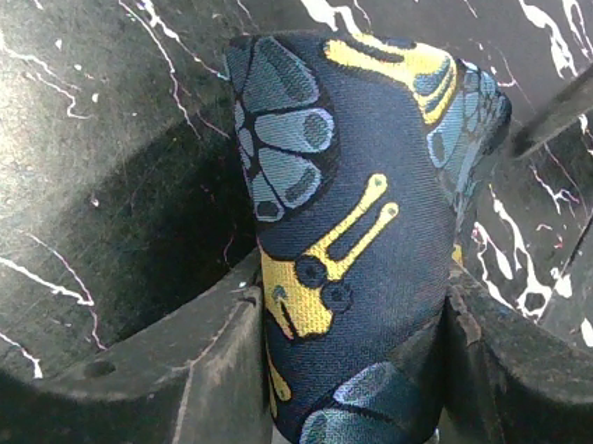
am i right that point column 62, row 265 is further from camera than point column 523, row 148
(yes/no) yes
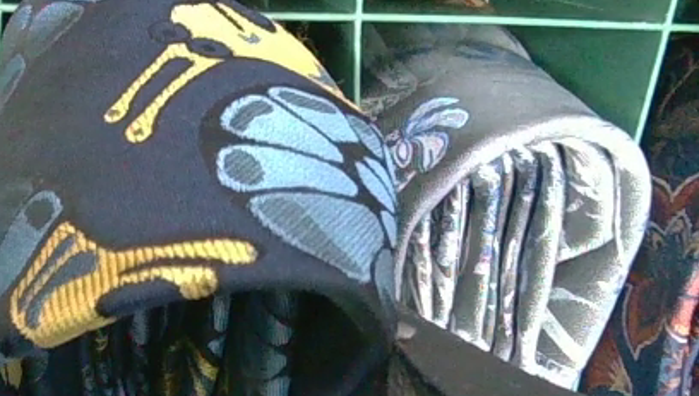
am i right that point column 194, row 246 is further from camera than point column 537, row 288
(yes/no) no
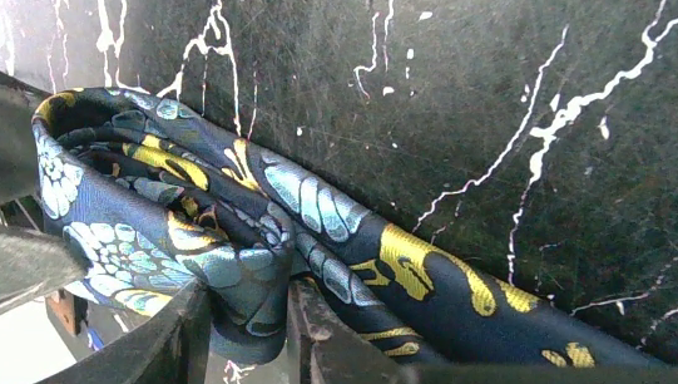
am i right that point column 429, row 104 is further from camera than point column 272, row 79
(yes/no) no
